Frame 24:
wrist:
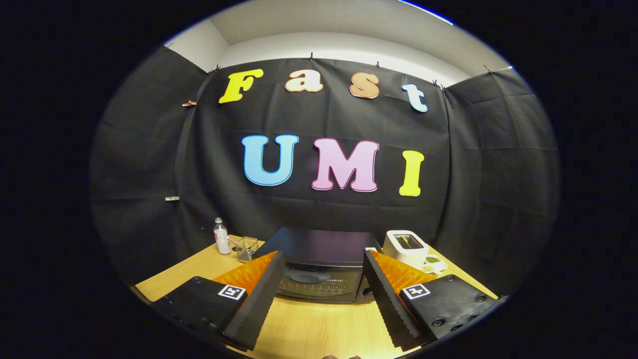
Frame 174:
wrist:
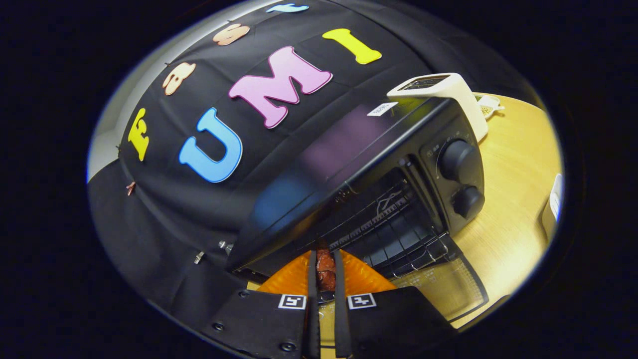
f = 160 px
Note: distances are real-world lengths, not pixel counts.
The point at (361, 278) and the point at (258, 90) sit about 700 mm from each other.
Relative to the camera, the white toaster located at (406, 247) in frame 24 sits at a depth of 461 mm.
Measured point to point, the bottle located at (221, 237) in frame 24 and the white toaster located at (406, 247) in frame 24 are 686 mm apart.
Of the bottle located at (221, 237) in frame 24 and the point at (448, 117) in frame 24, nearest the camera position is the bottle located at (221, 237) in frame 24.
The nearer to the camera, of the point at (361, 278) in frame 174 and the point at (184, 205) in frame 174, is the point at (361, 278) in frame 174.
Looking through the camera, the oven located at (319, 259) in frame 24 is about 323 mm away.
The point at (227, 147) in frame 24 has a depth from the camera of 795 mm.
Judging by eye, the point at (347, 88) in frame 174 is 526 mm from the camera.
